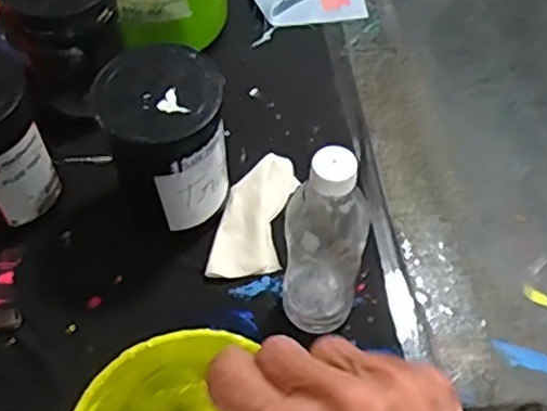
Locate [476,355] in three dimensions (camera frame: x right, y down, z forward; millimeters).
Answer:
(168, 125, 560)

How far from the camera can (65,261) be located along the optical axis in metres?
0.61

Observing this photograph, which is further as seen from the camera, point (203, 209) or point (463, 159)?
point (463, 159)

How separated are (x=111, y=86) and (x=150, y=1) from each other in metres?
0.18

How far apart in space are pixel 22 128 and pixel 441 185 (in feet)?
1.30

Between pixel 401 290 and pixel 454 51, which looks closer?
pixel 401 290

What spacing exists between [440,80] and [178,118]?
0.34m

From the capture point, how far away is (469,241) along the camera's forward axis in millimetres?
619

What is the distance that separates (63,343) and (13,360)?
0.144ft

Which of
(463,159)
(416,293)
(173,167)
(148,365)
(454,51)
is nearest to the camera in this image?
(148,365)

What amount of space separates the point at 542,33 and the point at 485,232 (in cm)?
27.8

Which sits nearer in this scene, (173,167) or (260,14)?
(173,167)

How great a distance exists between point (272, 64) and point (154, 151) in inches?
10.42

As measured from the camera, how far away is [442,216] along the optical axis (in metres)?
0.64

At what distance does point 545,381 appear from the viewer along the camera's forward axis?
0.55m

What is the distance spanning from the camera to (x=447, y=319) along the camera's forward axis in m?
0.58

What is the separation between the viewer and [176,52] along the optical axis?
1.764 ft

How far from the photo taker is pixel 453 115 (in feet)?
2.31

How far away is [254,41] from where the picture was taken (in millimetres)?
750

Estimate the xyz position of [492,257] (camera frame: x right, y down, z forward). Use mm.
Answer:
(198, 47, 610)

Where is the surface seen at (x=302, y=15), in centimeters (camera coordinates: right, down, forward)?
(3.4, -22.3, 76.9)

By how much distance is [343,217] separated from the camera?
17.72 inches

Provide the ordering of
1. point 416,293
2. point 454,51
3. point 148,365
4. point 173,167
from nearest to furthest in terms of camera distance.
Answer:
point 148,365, point 173,167, point 416,293, point 454,51
